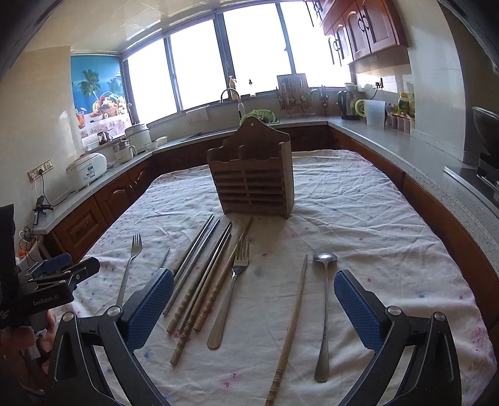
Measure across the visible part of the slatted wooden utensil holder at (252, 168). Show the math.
Real span ≈ 19.0 cm
Edges: (246, 118), (253, 213)
Span in pixels = √((253 - 246)² + (213 - 118)²) = 95 px
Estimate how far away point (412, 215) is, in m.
0.275
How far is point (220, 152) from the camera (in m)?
0.379
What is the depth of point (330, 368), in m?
0.127
